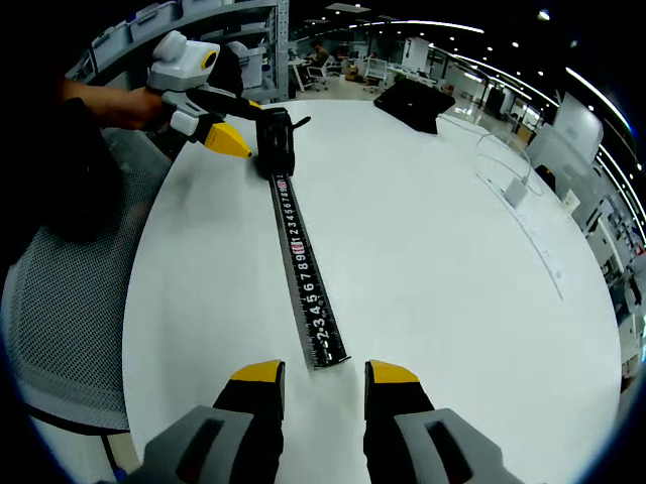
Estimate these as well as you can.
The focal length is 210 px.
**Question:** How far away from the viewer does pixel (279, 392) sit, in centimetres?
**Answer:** 7.7 centimeters

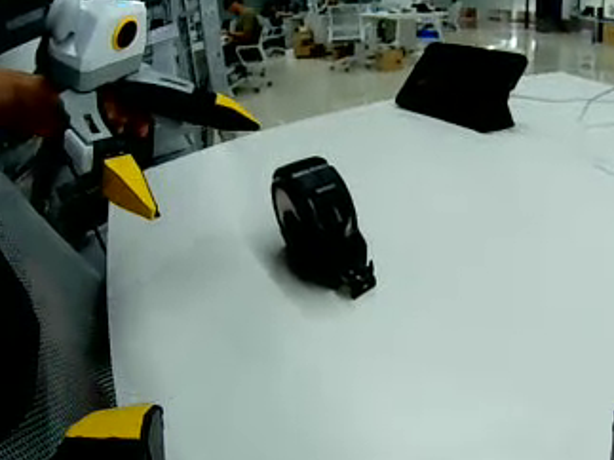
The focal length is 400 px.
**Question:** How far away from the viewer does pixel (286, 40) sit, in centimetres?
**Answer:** 496.4 centimeters

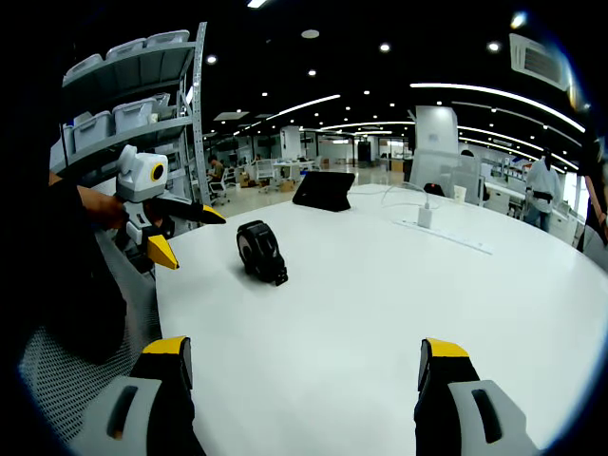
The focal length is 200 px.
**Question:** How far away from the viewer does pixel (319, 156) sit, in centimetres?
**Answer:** 490.2 centimeters

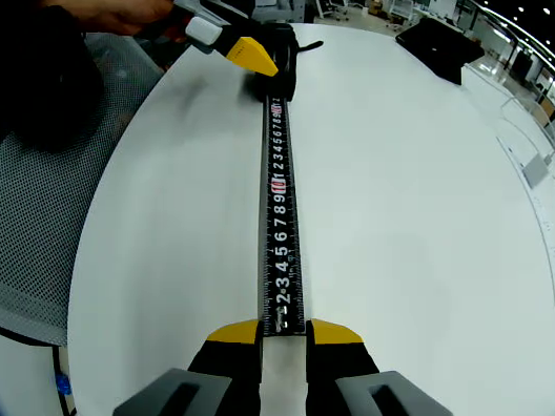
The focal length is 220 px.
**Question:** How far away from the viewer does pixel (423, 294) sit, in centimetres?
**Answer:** 13.3 centimeters

